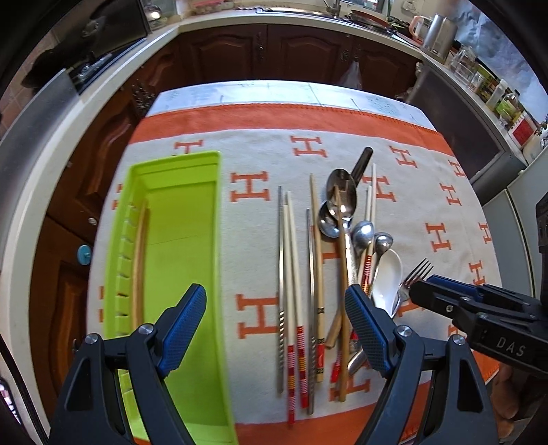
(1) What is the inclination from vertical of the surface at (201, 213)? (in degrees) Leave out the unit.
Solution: 88
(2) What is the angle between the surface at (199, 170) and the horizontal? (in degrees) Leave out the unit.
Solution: 77
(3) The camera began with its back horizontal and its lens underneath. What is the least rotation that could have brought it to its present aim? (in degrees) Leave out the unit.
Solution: 26
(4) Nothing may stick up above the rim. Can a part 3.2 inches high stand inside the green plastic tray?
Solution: no
